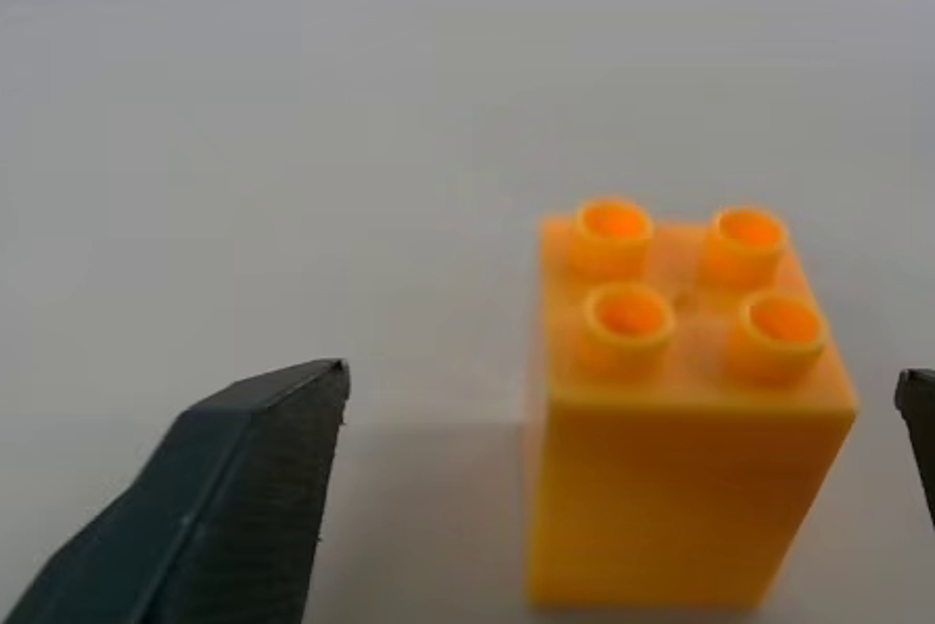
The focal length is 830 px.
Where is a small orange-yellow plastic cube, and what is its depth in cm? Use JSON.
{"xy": [691, 413], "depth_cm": 8.6}
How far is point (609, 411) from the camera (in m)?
0.086
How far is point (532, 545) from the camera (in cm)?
10.3
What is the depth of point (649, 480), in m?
0.093
